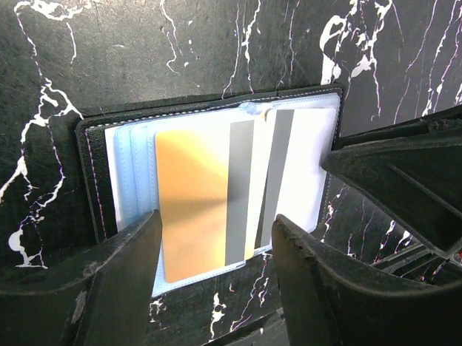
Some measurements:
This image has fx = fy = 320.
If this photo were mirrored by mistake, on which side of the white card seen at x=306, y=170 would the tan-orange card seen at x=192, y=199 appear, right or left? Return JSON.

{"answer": "right"}

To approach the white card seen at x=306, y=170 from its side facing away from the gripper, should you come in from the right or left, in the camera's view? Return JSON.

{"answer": "right"}

